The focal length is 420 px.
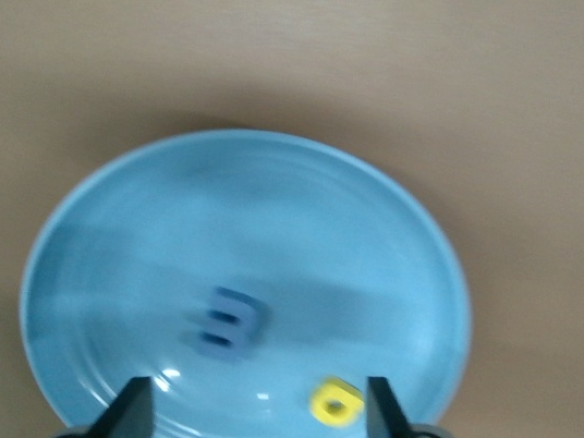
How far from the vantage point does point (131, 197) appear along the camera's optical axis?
0.179m

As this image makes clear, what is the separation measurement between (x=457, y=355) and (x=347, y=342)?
0.052m

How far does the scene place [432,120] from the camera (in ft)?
0.596

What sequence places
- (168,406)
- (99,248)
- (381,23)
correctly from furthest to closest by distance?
(168,406) → (99,248) → (381,23)

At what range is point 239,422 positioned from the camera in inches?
8.92

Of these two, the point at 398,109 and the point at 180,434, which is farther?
the point at 180,434

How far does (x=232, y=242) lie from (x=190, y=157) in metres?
0.043

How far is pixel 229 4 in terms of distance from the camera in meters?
0.164

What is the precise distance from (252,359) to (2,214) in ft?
0.450

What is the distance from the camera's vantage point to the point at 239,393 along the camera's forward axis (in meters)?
0.221

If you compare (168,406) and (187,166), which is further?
(168,406)

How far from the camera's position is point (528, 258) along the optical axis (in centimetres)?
20.6

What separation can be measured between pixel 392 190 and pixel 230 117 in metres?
0.074

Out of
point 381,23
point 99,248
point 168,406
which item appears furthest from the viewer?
point 168,406

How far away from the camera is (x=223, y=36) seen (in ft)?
0.552

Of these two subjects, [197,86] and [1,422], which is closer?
[197,86]

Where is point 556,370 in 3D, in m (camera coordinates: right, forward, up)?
(0.146, 0.230, -0.084)

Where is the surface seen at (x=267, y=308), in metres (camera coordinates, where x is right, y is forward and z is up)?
(-0.012, 0.205, -0.044)

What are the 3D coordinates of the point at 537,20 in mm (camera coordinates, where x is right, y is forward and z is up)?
(97, 169, 79)

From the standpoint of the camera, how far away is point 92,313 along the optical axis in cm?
20.0

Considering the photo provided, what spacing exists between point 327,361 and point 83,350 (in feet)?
0.401

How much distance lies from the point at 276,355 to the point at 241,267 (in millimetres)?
52

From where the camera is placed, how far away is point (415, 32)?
6.67 inches
